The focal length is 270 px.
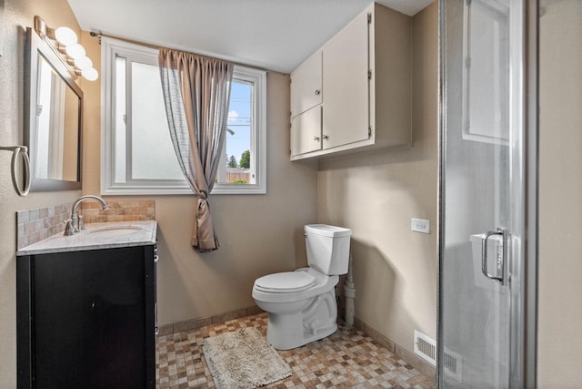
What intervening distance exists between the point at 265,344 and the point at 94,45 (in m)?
2.50

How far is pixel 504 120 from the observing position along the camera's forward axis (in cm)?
83

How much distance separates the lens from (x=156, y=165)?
218 centimetres

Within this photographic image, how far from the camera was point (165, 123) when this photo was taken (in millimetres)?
2205

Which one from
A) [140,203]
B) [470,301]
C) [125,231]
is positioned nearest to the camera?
[470,301]

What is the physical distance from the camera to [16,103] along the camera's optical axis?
1.12 meters

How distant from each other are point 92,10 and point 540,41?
227cm

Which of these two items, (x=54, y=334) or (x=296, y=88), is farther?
(x=296, y=88)

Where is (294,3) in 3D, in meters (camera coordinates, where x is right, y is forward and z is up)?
(0.02, 1.62, 1.15)

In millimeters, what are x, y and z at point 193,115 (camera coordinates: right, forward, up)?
(-775, 2137, 628)

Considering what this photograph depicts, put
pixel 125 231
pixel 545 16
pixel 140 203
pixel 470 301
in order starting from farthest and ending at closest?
pixel 140 203, pixel 125 231, pixel 470 301, pixel 545 16

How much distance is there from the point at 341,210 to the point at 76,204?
189cm

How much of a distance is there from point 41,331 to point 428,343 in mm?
1996

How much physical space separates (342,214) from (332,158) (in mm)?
531

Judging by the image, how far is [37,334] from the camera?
1137 millimetres

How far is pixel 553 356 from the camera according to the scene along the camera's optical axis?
2.39 ft

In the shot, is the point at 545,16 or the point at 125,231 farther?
the point at 125,231

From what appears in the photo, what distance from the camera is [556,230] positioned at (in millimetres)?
712

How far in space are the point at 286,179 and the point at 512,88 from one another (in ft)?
6.39

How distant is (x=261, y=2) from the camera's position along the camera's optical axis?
5.29 feet

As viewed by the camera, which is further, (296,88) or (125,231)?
(296,88)

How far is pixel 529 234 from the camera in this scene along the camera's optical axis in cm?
75

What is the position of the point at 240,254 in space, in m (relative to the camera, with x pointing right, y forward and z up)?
(-0.45, 2.40, -0.54)
